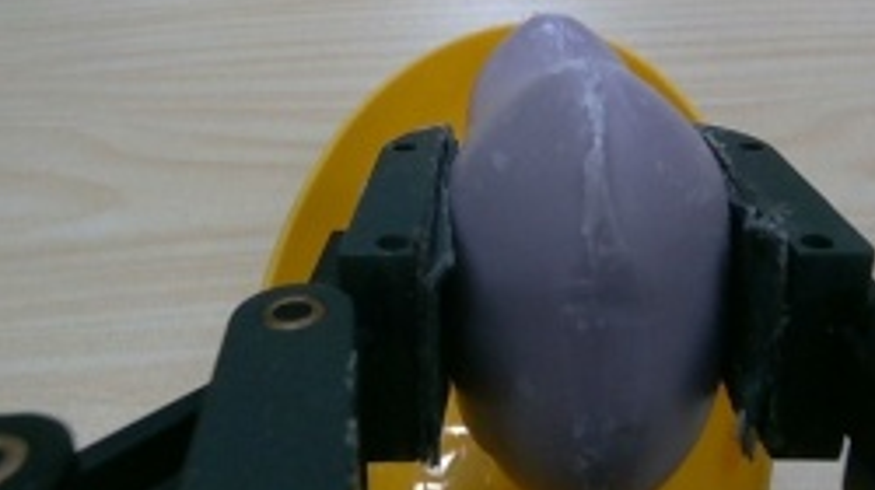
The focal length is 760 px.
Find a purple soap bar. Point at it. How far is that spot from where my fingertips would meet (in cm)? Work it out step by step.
Where the fingertips would meet: at (575, 183), depth ≈ 11.4 cm
Purple soap bar: at (586, 180), depth ≈ 7.4 cm
Ahead = object depth − fingertip depth = 7.4 − 11.4 = -4.0 cm
Right of the fingertips ≈ -0.2 cm
Down from the fingertips ≈ -0.3 cm
Straight-line distance = √(ahead² + right² + down²) = √((-4.0)² + (-0.2)² + (-0.3)²) = 4.0 cm
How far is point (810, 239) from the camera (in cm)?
7.5
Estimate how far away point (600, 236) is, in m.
0.073
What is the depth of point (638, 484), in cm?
7.8
